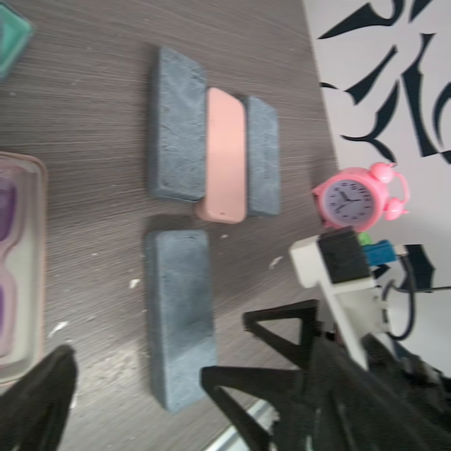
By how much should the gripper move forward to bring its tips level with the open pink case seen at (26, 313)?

8.9 cm

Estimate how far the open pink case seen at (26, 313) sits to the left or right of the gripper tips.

Left: 13.5 cm

